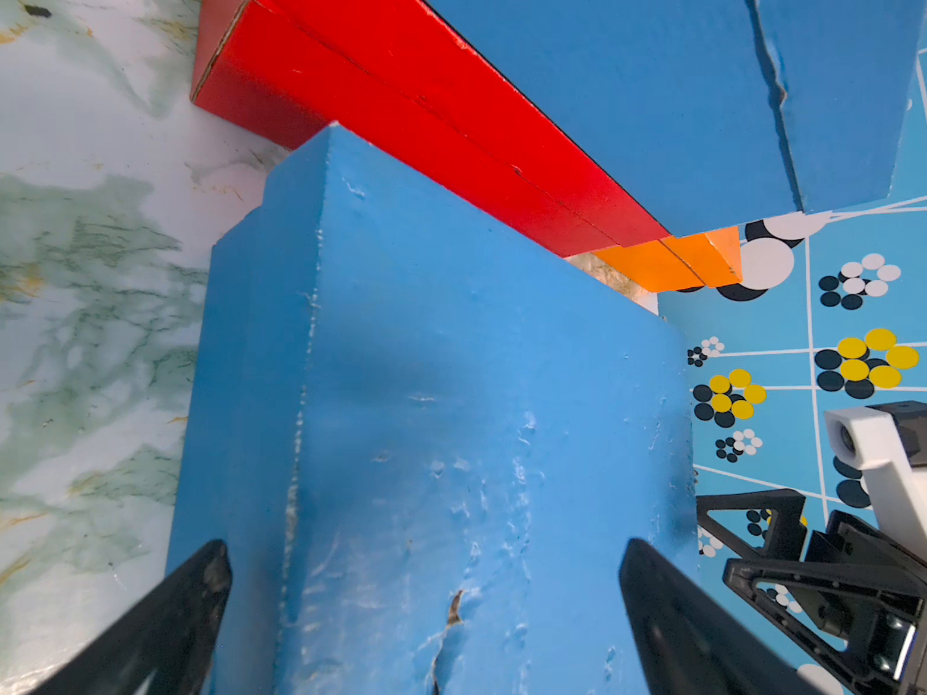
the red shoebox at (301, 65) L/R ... Left.
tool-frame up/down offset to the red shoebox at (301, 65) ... Up by 10.7 centimetres.
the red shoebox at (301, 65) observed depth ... 16.6 centimetres.
